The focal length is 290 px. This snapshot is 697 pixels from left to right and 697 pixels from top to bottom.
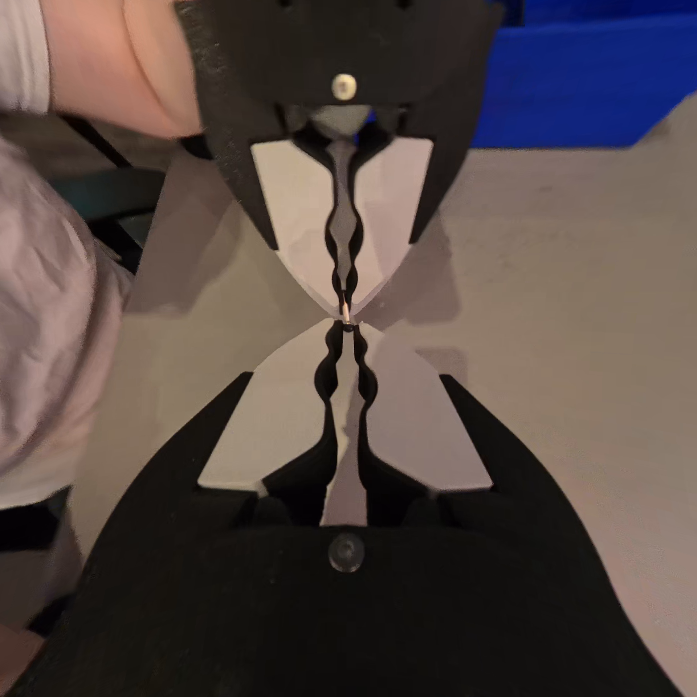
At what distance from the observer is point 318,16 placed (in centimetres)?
7.6

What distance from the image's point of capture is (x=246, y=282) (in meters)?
0.292

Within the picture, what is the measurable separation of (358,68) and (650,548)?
1.074 feet

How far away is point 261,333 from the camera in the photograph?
0.911ft

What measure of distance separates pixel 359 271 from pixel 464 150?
0.061m

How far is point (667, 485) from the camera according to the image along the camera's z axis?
0.213 m

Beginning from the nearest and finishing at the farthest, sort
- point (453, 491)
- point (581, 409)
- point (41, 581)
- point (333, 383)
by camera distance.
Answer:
point (453, 491), point (333, 383), point (581, 409), point (41, 581)

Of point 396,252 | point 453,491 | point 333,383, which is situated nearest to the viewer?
point 453,491

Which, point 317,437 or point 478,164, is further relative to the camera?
point 478,164

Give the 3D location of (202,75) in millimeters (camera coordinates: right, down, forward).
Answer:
(-43, -80, 86)

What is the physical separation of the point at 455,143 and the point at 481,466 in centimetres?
10.6

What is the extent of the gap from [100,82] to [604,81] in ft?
1.346

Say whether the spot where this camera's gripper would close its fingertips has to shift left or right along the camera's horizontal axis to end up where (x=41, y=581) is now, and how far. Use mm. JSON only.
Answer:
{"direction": "left", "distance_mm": 368}

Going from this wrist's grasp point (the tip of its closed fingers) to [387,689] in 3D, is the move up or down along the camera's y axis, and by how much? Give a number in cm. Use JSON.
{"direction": "down", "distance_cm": 5.3}

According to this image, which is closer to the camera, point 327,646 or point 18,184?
point 327,646

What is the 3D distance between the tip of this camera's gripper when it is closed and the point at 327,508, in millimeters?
168

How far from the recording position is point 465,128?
0.101m

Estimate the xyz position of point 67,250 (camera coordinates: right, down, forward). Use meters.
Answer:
(-0.287, -0.100, 0.299)

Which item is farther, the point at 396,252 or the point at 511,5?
the point at 511,5

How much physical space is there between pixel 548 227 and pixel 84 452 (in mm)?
476

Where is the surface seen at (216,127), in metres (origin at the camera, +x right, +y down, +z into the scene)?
(-0.043, -0.072, 0.095)

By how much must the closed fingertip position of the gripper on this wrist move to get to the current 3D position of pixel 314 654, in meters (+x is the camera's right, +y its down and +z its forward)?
(-0.004, 0.051, -0.104)

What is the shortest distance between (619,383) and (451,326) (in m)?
0.136

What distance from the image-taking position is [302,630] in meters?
0.041

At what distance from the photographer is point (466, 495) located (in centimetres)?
6.2

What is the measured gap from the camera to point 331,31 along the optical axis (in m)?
0.078

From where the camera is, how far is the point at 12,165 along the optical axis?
0.260 m
